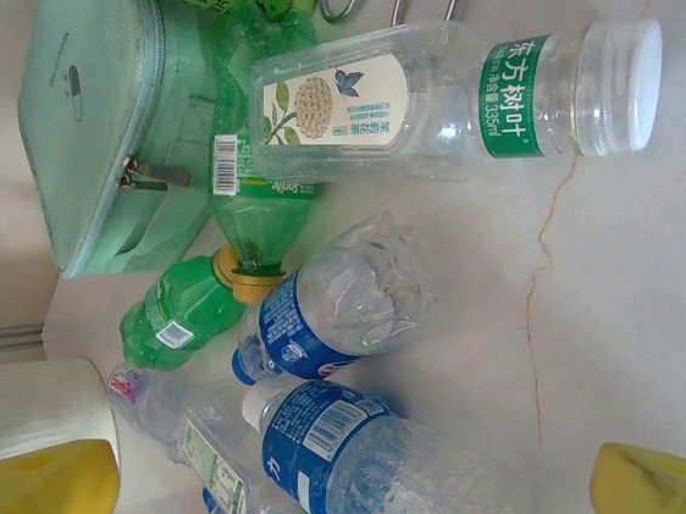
> What is the separation between the fingertips and the long bottle seen at (438, 512)?
about 13.0 centimetres
> What does the arm have to do, in the gripper's frame, to bring its fingertips to the mint-green case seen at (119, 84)?
13.4 centimetres left; 5.6 centimetres up; 22.5 centimetres forward
> tcp to the green bottle seen at (188, 305) along the approach axis, how far
about 21.3 centimetres
> How much left-right adjustment before the fingers are lined up with the green bottle seen at (188, 305)?
11.0 centimetres left
